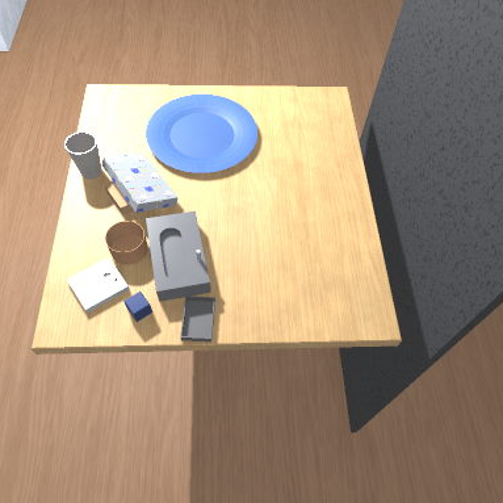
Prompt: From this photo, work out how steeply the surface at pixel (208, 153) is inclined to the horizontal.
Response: 4°

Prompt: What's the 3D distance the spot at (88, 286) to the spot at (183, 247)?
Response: 19.6 cm

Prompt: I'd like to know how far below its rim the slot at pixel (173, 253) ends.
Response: 1.2 cm

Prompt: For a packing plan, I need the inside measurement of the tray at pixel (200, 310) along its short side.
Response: 5.2 cm

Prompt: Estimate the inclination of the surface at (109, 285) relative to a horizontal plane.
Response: 1°

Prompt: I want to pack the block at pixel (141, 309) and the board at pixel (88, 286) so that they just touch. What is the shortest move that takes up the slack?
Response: 3.5 cm

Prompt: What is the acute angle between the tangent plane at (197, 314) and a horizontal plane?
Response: 0°

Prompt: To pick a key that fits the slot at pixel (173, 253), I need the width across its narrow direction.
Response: 4.4 cm

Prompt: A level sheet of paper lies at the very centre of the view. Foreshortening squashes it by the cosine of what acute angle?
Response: 34°

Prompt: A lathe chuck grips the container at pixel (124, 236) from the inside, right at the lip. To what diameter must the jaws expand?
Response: 7.4 cm

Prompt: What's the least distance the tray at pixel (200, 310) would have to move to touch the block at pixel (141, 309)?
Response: 6.0 cm

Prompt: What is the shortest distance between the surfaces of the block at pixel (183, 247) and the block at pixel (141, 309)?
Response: 2.2 cm

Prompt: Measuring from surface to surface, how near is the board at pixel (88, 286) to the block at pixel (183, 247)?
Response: 5.2 cm

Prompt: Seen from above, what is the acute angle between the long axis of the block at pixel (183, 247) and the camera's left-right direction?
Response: 77°

